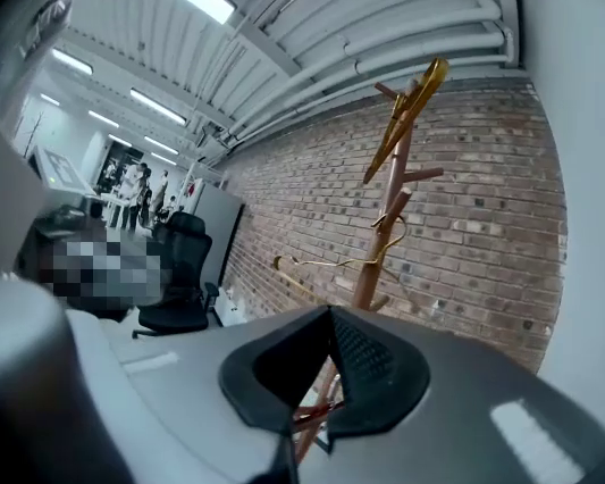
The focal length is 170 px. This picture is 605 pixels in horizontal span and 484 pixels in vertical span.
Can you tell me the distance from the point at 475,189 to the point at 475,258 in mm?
299

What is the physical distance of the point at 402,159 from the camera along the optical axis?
26.7 centimetres

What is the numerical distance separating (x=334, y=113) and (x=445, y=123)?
3.191ft

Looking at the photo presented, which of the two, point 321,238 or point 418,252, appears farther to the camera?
point 321,238

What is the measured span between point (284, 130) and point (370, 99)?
1159 millimetres

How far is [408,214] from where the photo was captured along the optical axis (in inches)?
27.54

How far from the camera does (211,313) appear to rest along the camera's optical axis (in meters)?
1.951

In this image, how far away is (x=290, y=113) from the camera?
1.500 meters

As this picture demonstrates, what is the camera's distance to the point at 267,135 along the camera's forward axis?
2.170 m

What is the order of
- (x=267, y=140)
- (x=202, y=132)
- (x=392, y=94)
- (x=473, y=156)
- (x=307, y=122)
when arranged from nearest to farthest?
(x=392, y=94)
(x=473, y=156)
(x=307, y=122)
(x=267, y=140)
(x=202, y=132)

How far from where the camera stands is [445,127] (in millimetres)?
590

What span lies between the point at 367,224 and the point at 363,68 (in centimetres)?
104.9

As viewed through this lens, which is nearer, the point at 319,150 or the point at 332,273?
the point at 332,273

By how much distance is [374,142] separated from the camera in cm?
90.7

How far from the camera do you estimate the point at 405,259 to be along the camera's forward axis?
2.223 feet

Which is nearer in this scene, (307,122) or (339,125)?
(339,125)

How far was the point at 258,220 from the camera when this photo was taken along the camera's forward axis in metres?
1.696

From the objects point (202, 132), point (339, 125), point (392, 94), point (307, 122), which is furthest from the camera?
point (202, 132)

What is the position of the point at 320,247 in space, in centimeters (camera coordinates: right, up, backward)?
(11.1, -3.2, -105.4)

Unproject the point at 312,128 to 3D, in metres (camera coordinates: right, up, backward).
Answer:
(0.069, 1.059, -1.420)

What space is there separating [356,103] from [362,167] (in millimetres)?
682

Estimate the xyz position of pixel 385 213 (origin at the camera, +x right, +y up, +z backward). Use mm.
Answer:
(142, 49, -271)

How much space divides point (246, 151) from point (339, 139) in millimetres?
2063
